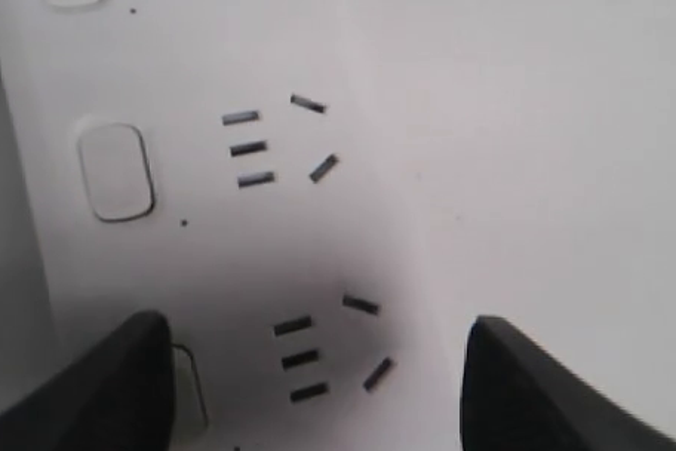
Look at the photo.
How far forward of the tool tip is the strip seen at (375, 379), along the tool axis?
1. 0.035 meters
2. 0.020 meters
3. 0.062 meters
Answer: 2
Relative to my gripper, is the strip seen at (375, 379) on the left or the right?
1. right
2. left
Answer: 1
